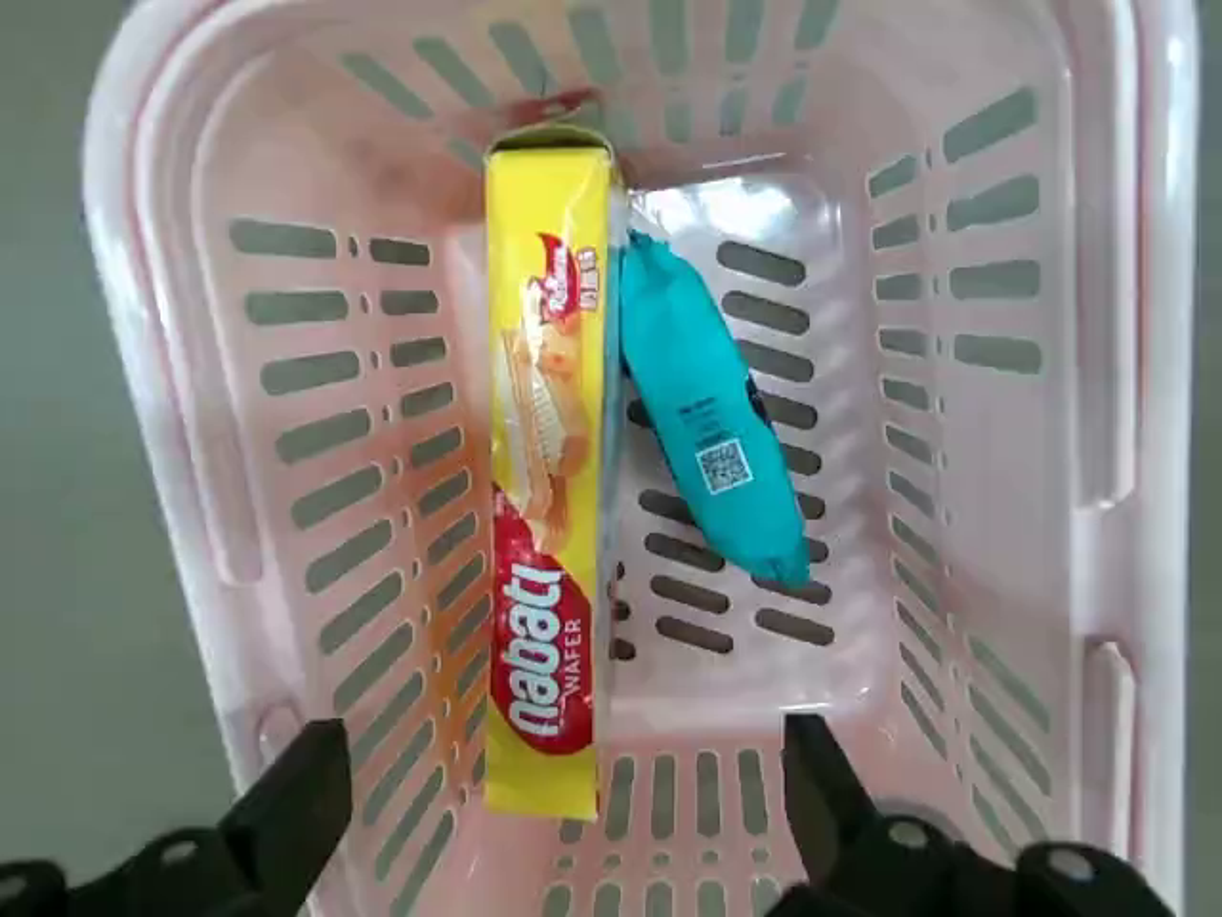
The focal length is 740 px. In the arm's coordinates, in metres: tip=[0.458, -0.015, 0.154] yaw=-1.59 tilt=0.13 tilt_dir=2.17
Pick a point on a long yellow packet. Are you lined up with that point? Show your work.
Long yellow packet: pixel (545, 612)
Spot straight below the gripper: (611, 599)
Offset right in the image ~ -0.016 m
Offset up in the image ~ 0.002 m
Image right, in the arm's axes = (cos(yaw), sin(yaw)) = (cos(-1.59), sin(-1.59)) = (-0.019, -1.000)
Image up, in the arm's axes = (-sin(yaw), cos(yaw)) = (1.000, -0.019)
Move = offset right * image right + offset up * image up = -0.016 * (-0.019, -1.000) + 0.002 * (1.000, -0.019) = (0.002, 0.016) m
Target = tip + move = (0.458, -0.015) + (0.002, 0.016) = (0.460, 0.001) m
Distance to move = sqrt(0.002**2 + 0.016**2) = 0.016 m
Lined up (within 0.02 m)? 0.016 < 0.02, so yes
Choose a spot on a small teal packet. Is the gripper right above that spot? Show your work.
Small teal packet: pixel (701, 436)
Spot straight below the gripper: (611, 599)
Offset right in the image ~ 0.027 m
Offset up in the image ~ 0.045 m
Image right, in the arm's axes = (cos(yaw), sin(yaw)) = (cos(-1.59), sin(-1.59)) = (-0.019, -1.000)
Image up, in the arm's axes = (-sin(yaw), cos(yaw)) = (1.000, -0.019)
Move = offset right * image right + offset up * image up = 0.027 * (-0.019, -1.000) + 0.045 * (1.000, -0.019) = (0.044, -0.028) m
Target = tip + move = (0.458, -0.015) + (0.044, -0.028) = (0.502, -0.043) m
Distance to move = sqrt(0.044**2 + (-0.028)**2) = 0.052 m
Lined up (within 0.02 m)? 0.052 >= 0.02, so no
